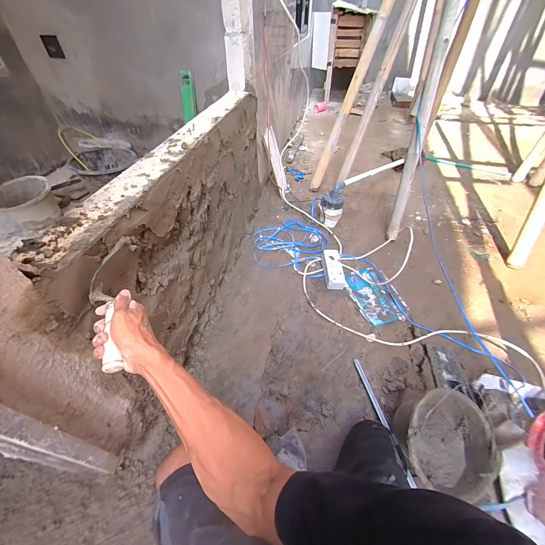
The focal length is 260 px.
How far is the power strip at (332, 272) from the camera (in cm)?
124.8
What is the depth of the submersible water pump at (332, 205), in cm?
148.5
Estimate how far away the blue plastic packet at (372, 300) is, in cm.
118.3
